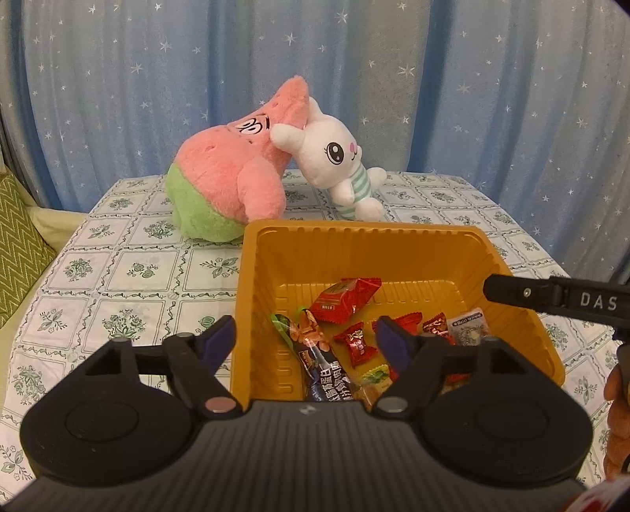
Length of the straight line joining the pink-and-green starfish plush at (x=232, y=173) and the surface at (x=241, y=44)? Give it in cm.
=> A string stretched from the pink-and-green starfish plush at (x=232, y=173) to the surface at (x=241, y=44) would measure 46.8 centimetres.
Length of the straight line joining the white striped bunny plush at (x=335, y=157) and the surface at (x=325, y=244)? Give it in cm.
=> A string stretched from the white striped bunny plush at (x=335, y=157) to the surface at (x=325, y=244) would measure 12.6 centimetres.
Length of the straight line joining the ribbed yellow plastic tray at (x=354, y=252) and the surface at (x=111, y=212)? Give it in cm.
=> A string stretched from the ribbed yellow plastic tray at (x=354, y=252) to the surface at (x=111, y=212) would measure 38.9 centimetres.
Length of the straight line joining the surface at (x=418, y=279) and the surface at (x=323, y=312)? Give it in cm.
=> A string stretched from the surface at (x=418, y=279) to the surface at (x=323, y=312) would measure 13.5 centimetres.
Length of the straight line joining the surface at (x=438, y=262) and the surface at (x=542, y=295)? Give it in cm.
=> A string stretched from the surface at (x=438, y=262) to the surface at (x=542, y=295) would measure 18.2 centimetres.
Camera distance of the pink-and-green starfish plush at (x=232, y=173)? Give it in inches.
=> Measured from the camera, the pink-and-green starfish plush at (x=232, y=173) is 11.9 inches away.
